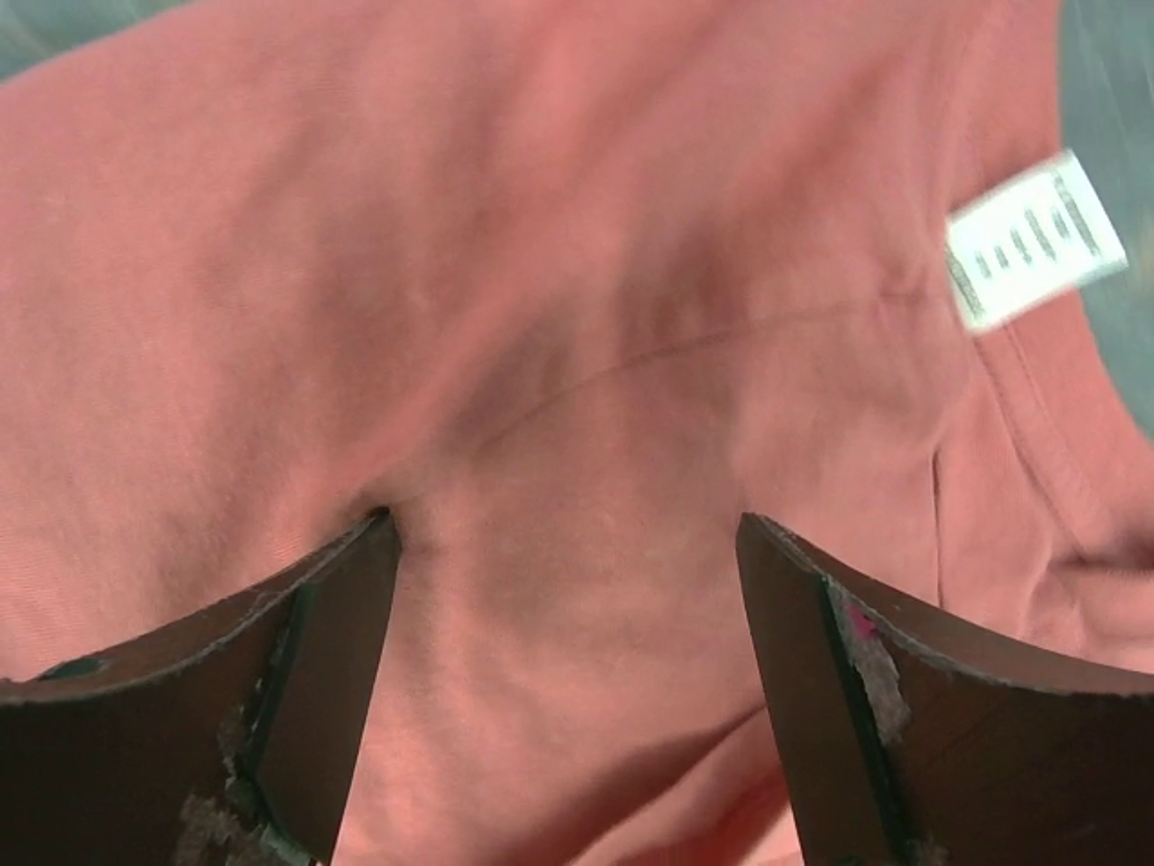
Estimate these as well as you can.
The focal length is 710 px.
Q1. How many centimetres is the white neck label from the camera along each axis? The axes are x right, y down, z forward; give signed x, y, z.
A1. (10.7, -4.5, 16.3)

